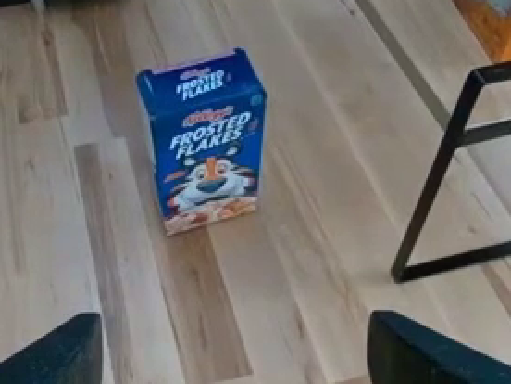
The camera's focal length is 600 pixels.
Across, is the blue cereal box at (x=204, y=140) bigger than 5.9 centimetres? Answer yes or no.

yes

